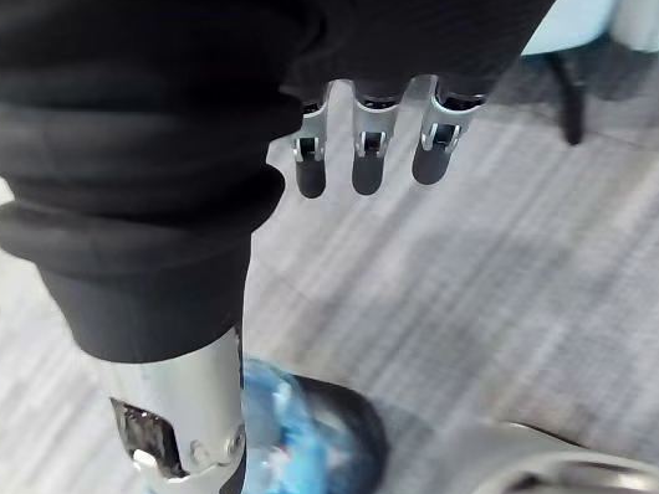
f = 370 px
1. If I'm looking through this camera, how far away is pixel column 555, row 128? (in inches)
23.9
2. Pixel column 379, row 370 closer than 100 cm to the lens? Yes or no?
yes
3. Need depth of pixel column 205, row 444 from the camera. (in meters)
0.070
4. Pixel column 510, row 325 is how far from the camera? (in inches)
21.7
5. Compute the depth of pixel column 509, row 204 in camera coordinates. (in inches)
24.0
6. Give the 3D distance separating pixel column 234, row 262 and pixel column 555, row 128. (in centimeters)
68.1
